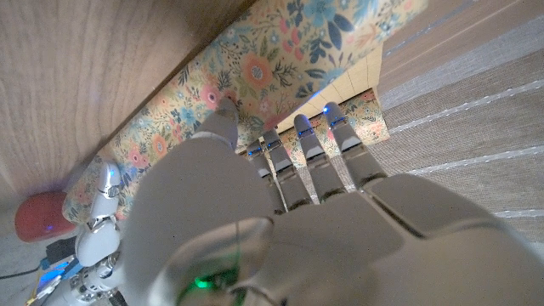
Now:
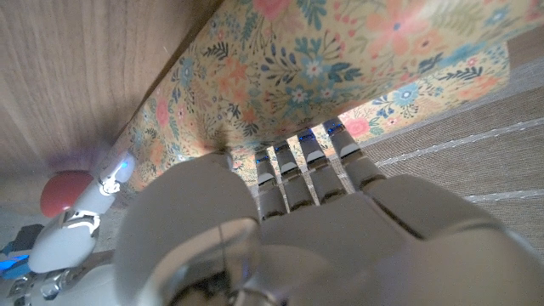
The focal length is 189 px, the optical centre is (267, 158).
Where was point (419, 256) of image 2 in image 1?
on the gripper
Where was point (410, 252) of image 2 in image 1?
on the gripper
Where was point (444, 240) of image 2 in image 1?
on the gripper
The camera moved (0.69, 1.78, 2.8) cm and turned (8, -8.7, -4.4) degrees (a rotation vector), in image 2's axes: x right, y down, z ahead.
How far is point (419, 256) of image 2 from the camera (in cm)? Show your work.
Same point in image 1: it moves with the camera, so can't triangulate
Estimated depth ≈ 4.8 cm
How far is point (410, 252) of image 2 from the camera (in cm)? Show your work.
Same point in image 1: it moves with the camera, so can't triangulate
Estimated depth ≈ 5.0 cm
